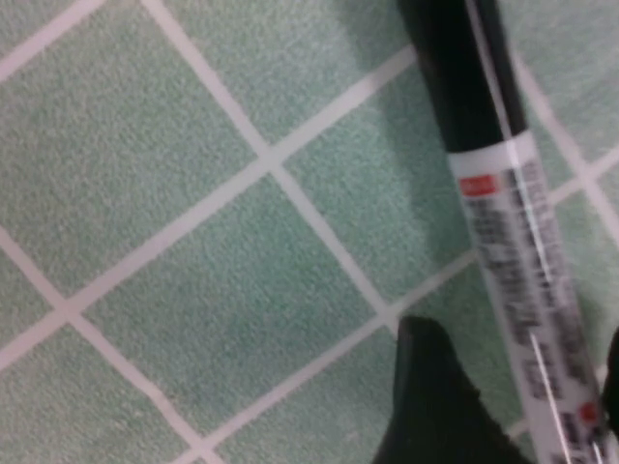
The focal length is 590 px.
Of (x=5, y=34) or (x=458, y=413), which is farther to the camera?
(x=5, y=34)

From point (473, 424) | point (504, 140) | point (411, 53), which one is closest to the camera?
point (473, 424)

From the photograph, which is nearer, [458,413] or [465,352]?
[458,413]

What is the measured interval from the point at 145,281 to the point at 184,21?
58mm

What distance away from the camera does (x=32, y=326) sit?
136 millimetres

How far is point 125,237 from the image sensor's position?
0.439 feet

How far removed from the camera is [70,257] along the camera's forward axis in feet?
0.44

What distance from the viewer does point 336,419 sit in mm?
145

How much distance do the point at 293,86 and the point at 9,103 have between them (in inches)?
2.40

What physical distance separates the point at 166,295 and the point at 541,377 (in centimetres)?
8.3

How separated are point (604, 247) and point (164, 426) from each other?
0.11 metres

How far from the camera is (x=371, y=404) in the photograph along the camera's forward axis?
0.14 meters

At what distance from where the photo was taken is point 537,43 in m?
0.13

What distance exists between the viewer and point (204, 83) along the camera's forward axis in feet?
0.42

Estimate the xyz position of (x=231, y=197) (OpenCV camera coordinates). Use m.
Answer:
(-0.018, -0.009, 0.133)

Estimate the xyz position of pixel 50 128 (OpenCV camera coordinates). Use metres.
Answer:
(-0.056, -0.024, 0.128)

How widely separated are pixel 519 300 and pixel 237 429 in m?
0.07

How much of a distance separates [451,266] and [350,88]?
0.05 m

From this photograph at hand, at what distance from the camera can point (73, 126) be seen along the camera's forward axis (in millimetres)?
128

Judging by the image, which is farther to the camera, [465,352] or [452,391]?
[465,352]

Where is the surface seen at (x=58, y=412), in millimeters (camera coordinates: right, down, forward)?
(-60, 42, 141)

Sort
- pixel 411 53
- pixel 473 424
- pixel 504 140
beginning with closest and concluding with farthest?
pixel 473 424
pixel 504 140
pixel 411 53

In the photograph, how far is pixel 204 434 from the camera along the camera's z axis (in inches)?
5.68
